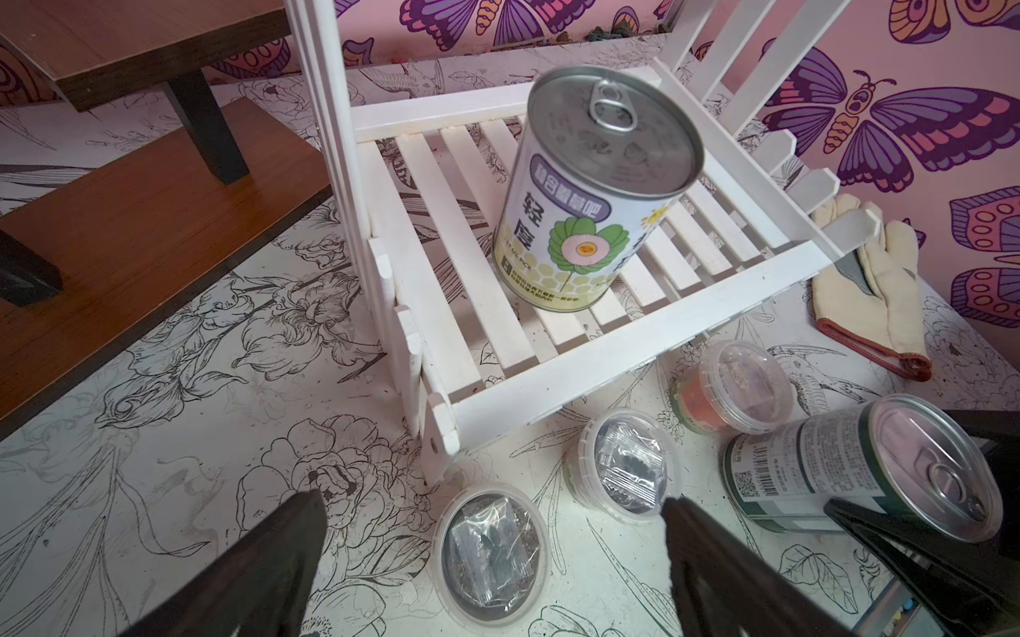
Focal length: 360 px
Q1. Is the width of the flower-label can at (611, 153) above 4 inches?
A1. no

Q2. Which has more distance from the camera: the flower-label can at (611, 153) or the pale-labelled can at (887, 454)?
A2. the pale-labelled can

